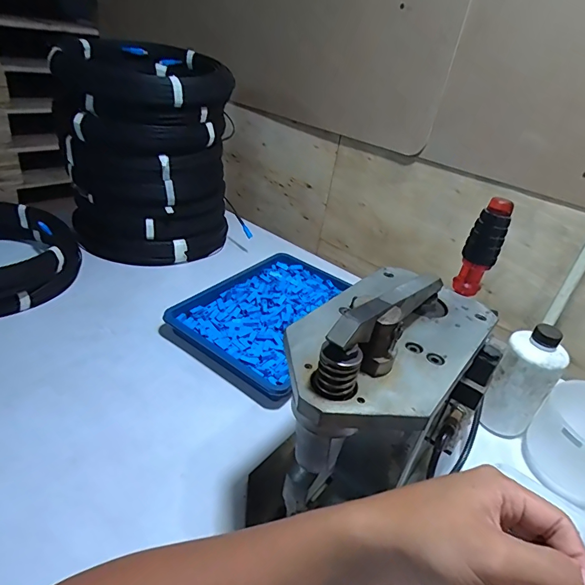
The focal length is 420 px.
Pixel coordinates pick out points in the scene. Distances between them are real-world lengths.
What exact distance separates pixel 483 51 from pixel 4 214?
0.878 meters

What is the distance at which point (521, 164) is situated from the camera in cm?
74.3

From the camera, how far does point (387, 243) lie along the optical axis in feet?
3.150

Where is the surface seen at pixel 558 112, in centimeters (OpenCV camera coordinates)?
(43.7, -29.6, 68.4)

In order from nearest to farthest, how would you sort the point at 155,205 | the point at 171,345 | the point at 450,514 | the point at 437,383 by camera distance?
1. the point at 450,514
2. the point at 437,383
3. the point at 171,345
4. the point at 155,205

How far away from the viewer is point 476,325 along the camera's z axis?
40.7cm

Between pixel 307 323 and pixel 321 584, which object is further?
pixel 307 323

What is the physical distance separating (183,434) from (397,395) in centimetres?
30.8

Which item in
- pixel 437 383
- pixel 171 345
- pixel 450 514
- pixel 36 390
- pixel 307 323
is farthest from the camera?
pixel 171 345

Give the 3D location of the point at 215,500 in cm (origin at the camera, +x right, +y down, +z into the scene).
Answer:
(-8.4, 22.8, 45.6)

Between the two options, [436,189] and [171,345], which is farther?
[436,189]

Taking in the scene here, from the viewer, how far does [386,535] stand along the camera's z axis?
23.9cm

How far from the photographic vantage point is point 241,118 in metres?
1.093

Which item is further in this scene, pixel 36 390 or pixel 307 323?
pixel 36 390

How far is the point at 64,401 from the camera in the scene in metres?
0.531

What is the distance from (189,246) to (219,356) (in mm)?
305

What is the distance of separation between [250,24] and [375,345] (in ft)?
3.083

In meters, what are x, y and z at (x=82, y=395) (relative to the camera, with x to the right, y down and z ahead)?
(-0.275, 0.135, 0.544)

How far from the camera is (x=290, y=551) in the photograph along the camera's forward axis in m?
0.256

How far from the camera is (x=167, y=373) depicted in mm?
595

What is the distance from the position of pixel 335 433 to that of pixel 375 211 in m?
0.726

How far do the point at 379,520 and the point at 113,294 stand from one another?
631 millimetres

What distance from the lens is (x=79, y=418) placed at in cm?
50.8
